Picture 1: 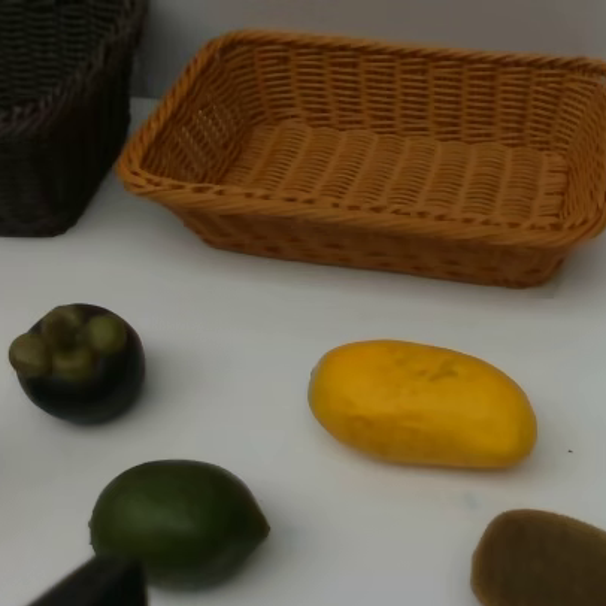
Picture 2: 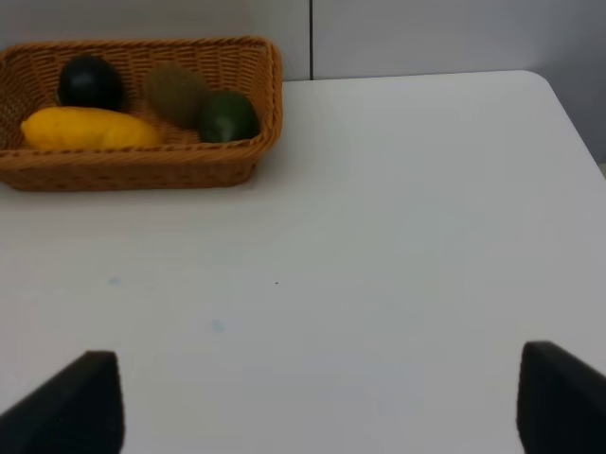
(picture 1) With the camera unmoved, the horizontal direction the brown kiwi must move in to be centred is left.
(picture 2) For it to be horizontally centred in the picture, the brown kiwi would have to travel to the right.
